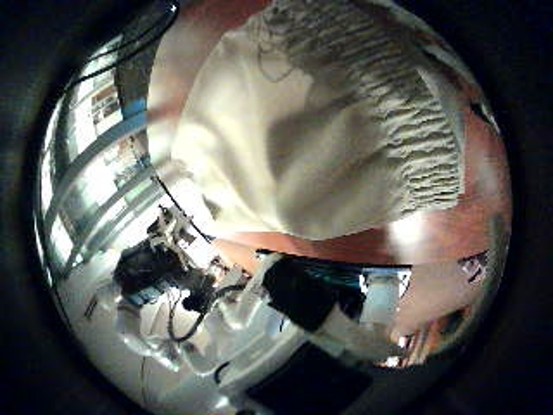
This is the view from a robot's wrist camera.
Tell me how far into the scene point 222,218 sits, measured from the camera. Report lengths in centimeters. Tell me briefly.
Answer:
31.7 centimetres or so.
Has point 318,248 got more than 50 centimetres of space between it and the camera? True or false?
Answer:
false
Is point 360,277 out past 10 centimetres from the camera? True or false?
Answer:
true
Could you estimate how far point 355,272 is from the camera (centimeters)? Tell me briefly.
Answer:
Around 29.4 centimetres.
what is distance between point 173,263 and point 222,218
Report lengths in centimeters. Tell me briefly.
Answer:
roughly 15.5 centimetres
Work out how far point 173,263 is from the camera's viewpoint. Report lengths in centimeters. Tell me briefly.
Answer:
Depth: 19.9 centimetres.
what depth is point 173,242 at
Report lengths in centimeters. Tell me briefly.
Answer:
Around 20.5 centimetres.
